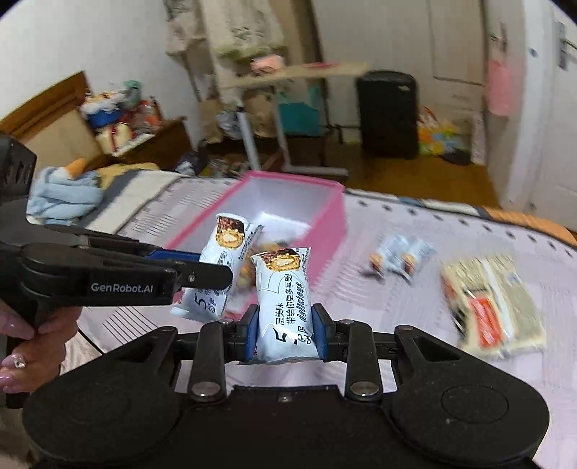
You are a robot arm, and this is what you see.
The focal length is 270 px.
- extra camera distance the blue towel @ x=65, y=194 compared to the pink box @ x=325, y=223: 373 millimetres
